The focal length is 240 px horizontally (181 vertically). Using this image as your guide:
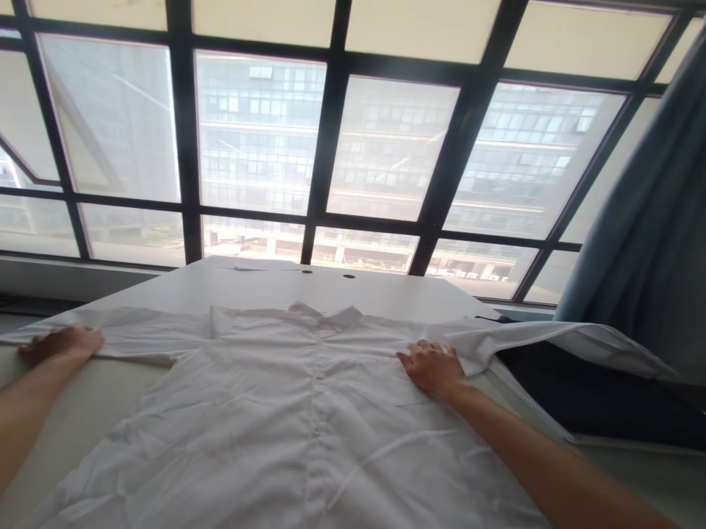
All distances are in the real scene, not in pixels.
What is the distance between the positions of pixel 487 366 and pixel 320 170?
4.852ft

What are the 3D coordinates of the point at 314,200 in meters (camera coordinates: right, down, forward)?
(-0.251, -0.552, 1.496)

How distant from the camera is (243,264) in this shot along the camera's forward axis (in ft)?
3.415

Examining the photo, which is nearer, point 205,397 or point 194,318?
point 205,397

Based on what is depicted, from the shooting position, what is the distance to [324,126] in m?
1.389

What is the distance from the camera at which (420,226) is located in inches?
64.29

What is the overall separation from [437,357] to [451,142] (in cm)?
166.8

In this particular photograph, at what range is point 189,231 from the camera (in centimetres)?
154.5

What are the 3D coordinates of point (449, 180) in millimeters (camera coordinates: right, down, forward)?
(591, -699, 1575)

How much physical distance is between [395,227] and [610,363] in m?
1.254

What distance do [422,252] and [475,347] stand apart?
1272 millimetres

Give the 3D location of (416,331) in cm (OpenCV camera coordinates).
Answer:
(15.1, 22.1, 60.2)

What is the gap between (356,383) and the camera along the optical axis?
0.403 meters

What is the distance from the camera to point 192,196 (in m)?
1.397

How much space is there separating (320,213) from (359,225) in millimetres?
276

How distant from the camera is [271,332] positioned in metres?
0.510

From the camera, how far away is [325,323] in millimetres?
586

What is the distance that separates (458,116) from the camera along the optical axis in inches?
59.14

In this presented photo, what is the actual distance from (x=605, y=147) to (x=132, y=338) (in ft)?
8.825
